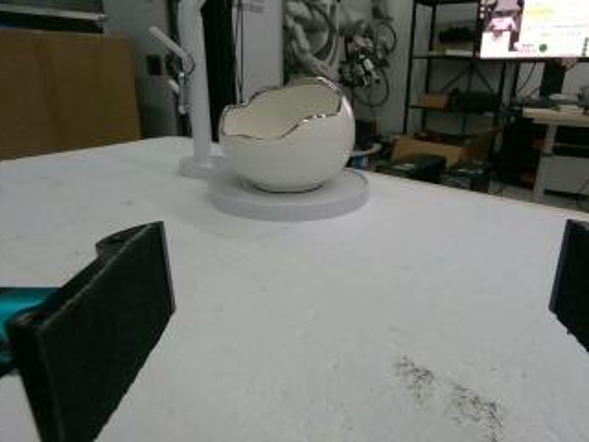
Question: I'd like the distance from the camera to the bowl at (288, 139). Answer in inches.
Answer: 13.5

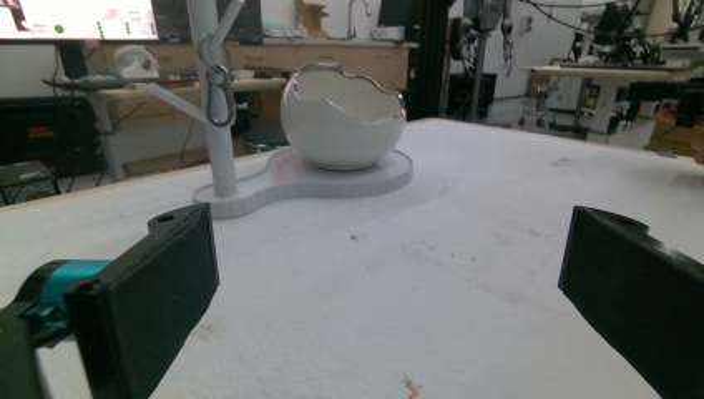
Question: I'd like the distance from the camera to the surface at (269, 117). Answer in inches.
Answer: 89.2

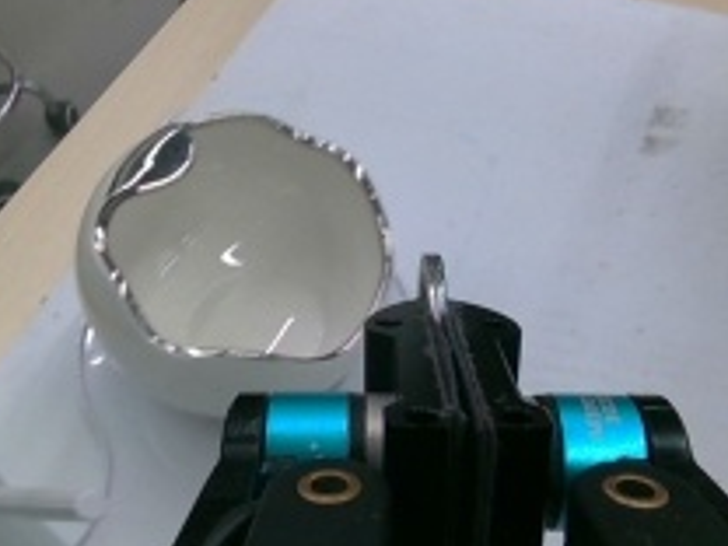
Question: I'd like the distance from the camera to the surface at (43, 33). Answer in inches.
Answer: 64.9

